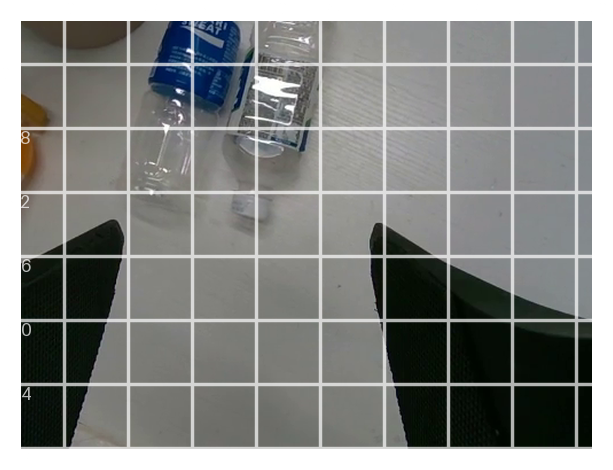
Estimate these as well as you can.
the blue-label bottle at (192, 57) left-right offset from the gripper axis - 2.0 inches to the left
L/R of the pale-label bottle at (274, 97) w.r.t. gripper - Right
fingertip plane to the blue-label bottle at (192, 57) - 8.6 inches
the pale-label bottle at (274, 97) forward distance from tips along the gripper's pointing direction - 7.3 inches
